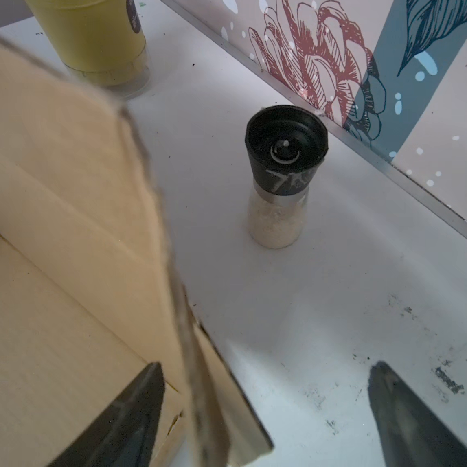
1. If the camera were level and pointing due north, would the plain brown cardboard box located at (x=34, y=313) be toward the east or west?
West.
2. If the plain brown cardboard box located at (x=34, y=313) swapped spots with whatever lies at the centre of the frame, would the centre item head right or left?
Left.
